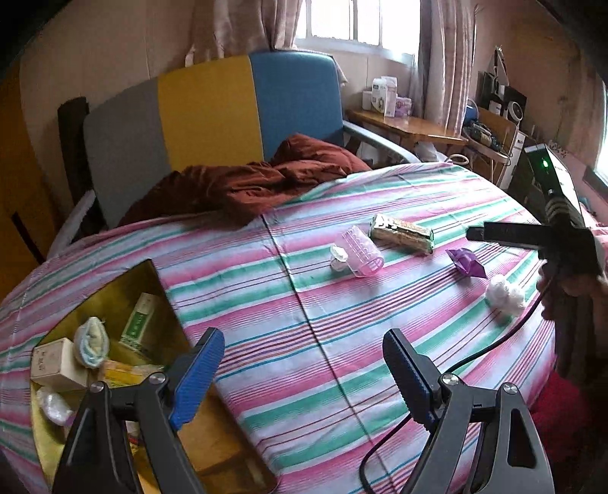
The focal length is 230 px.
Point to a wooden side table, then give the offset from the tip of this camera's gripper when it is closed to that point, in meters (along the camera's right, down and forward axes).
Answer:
(410, 125), offset (0.531, -0.723, 0.774)

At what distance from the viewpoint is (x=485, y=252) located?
329 mm

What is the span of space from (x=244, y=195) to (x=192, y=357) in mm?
314

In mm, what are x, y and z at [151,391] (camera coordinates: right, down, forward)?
(-54, 45, 62)

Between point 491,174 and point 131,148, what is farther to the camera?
point 491,174

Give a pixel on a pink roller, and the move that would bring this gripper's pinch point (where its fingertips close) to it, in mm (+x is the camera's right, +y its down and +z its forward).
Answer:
[361,255], offset (73, -49, 150)

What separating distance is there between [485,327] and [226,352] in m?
0.32

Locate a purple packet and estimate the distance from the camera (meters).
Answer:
[466,262], 0.272 meters

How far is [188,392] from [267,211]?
1.027 feet

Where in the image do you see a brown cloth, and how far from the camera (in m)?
(258, 182), 0.383 m

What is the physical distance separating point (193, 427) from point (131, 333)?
13.0cm

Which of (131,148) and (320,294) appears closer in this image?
(320,294)

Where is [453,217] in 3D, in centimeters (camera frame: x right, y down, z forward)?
(30.8, -9.9, 39.8)

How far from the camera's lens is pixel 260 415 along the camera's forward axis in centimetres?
17.5

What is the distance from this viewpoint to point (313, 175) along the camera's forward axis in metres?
0.42

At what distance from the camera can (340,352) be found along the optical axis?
8.70 inches

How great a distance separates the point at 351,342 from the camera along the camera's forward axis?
0.23 m

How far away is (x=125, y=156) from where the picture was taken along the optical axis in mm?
639

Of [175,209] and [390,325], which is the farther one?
[175,209]

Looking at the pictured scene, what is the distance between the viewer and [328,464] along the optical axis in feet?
0.47

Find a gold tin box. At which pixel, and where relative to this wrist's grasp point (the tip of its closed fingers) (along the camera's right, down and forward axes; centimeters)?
(114, 281), offset (-23.7, -1.6, 9.3)

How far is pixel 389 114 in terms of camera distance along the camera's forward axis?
1003mm

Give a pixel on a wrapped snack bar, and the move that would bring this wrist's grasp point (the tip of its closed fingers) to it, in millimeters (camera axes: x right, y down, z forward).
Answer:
(403,232), offset (154, -87, 200)
